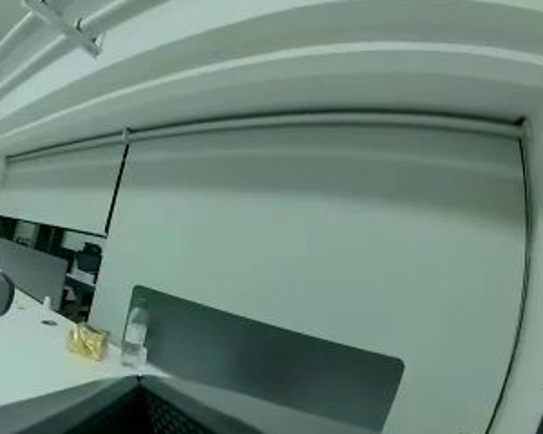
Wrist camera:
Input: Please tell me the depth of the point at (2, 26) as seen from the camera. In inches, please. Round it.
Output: It's about 65 inches away.
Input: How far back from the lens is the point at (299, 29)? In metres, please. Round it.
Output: Close to 1.02 metres.
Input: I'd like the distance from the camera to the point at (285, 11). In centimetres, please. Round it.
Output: Its depth is about 95 centimetres.
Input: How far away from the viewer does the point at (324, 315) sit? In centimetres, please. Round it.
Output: Estimated at 95 centimetres.
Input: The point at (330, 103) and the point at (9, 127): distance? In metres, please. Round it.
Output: 2.55 metres or so.
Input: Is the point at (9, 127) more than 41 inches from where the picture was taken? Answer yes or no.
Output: Yes
